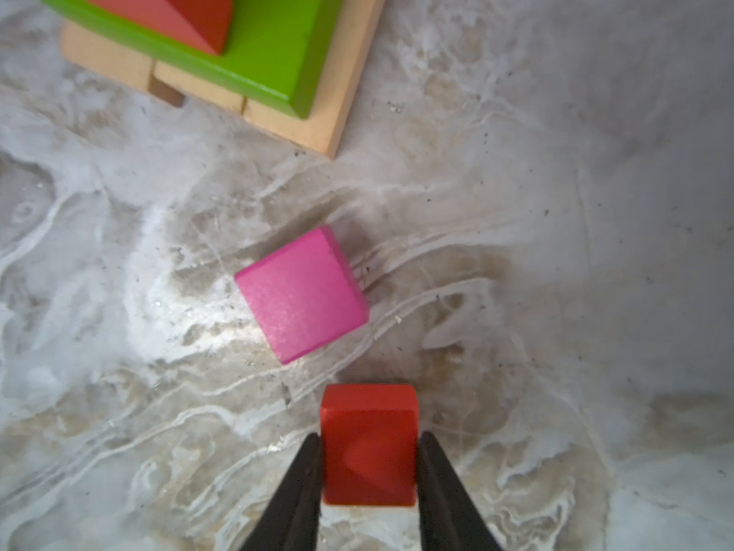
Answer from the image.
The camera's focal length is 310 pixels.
Input: What depth does the camera see pixel x=601, y=71 at?
(a) 11 inches (b) 4 inches (c) 18 inches (d) 6 inches
Output: b
Input: How far from the camera would you say pixel x=53, y=170 is?
Output: 4 inches
Input: What distance is pixel x=60, y=309 from the camera at?
(a) 9 inches (b) 13 inches (c) 4 inches (d) 6 inches
Output: c
Input: Tell me the distance from the viewpoint to pixel x=458, y=110.
(a) 14 inches (b) 26 inches (c) 7 inches (d) 4 inches
Output: d
Input: What's the spatial distance between pixel x=706, y=140 and pixel x=53, y=170?
(a) 15 inches (b) 8 inches
Output: b
Input: Tell me the distance from the viewpoint to pixel x=234, y=172.
(a) 2 inches (b) 8 inches (c) 4 inches
Output: c
